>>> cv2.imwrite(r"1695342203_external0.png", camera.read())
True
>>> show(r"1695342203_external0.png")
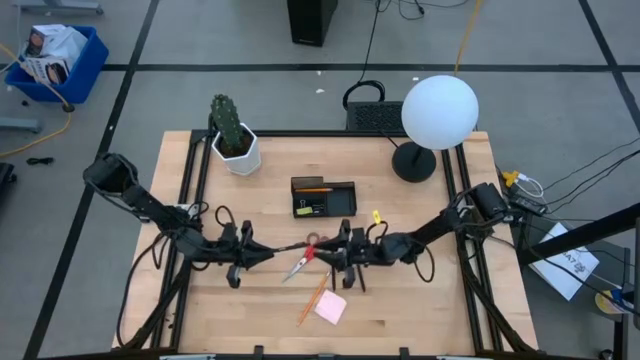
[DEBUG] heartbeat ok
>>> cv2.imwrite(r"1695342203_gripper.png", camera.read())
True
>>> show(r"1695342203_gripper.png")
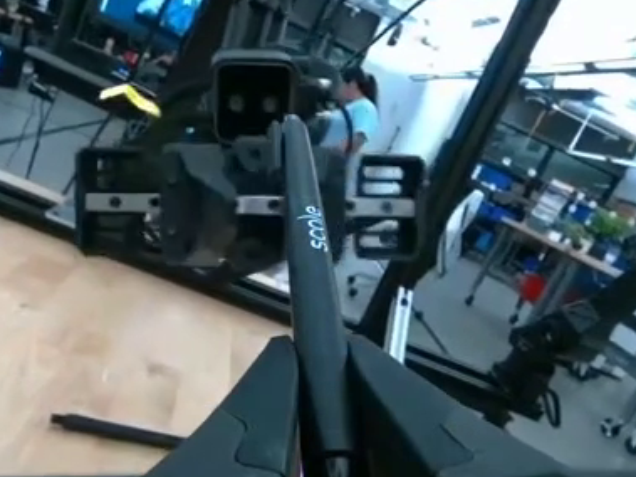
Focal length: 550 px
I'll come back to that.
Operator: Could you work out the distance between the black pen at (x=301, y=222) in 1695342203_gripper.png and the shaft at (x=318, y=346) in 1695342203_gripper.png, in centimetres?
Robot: 3.3
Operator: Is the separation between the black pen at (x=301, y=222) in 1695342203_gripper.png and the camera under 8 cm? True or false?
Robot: False.
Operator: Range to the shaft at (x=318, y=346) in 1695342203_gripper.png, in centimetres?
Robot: 9.6
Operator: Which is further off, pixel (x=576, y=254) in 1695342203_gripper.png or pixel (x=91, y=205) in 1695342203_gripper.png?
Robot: pixel (x=576, y=254) in 1695342203_gripper.png
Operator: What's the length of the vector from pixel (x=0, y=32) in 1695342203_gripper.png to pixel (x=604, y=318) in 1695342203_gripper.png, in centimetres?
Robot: 555.4
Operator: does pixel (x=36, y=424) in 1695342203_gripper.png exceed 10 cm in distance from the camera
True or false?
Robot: True.
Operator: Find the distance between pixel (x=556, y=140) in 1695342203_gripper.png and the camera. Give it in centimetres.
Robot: 508.4
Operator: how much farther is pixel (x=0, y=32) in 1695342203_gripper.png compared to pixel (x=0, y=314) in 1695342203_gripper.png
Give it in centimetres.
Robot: 432.6
